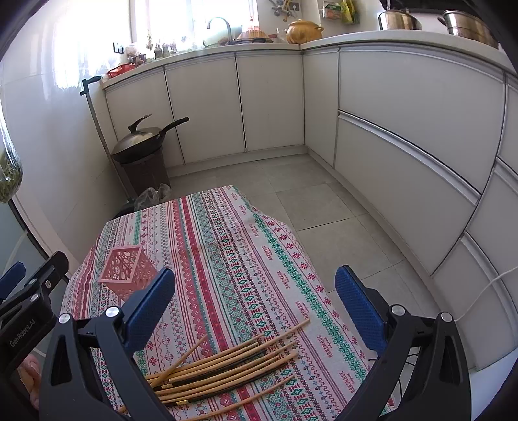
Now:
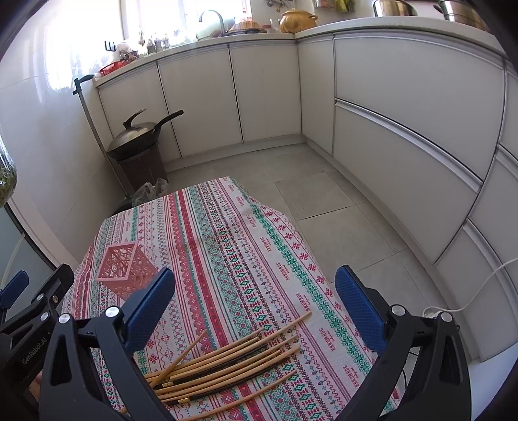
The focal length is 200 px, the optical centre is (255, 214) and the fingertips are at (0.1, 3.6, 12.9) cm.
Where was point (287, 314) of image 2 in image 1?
[287, 321]
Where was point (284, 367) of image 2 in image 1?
[282, 372]
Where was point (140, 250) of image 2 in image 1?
[143, 254]
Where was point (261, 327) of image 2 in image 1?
[261, 333]
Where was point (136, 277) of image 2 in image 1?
[139, 280]
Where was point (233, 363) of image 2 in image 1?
[232, 367]
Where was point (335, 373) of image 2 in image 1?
[331, 378]
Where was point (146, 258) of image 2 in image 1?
[149, 263]
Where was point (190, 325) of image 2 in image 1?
[191, 330]
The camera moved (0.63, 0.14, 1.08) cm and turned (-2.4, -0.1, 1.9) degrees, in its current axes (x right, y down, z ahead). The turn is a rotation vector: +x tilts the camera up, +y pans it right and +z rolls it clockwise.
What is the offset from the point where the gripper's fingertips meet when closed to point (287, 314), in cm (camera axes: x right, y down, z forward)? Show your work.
Same point in image 1: (287, 321)
Lens distortion: too large to triangulate
Depth by eye ~ 27.3 cm
Right of the camera ~ 4.8 cm
Down from the camera ~ 15.2 cm
From the fingertips = (right, down, depth) - fingertips = (4.8, 15.2, 27.3) - (0.1, 3.6, 12.9) = (4.7, 11.6, 14.4) cm
Between the fingers? no
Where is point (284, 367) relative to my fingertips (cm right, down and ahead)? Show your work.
Same point in image 1: (282, 372)
Lens distortion: too large to triangulate
Depth by eye ~ 21.2 cm
Right of the camera ~ 4.0 cm
Down from the camera ~ 21.0 cm
From the fingertips = (right, down, depth) - fingertips = (4.0, 21.0, 21.2) - (0.1, 3.6, 12.9) = (3.9, 17.4, 8.3) cm
Between the fingers? no
